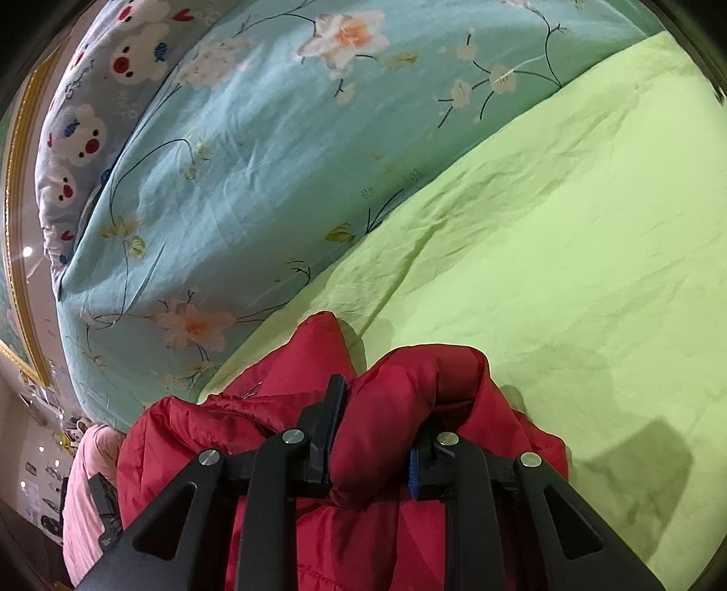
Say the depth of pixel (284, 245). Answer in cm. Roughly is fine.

23 cm.

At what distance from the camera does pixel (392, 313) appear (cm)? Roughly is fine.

22 cm.

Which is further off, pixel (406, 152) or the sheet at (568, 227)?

Pixel (406, 152).

